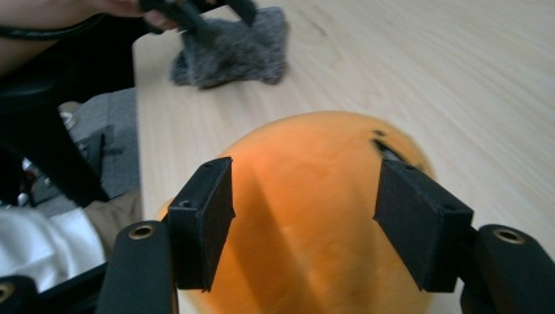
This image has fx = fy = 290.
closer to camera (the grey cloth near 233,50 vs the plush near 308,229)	the plush
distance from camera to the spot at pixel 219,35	33 centimetres
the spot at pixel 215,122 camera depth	32 centimetres
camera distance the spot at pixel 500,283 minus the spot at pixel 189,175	-23 centimetres
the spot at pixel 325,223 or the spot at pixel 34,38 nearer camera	the spot at pixel 325,223
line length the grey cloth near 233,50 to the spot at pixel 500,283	33 centimetres
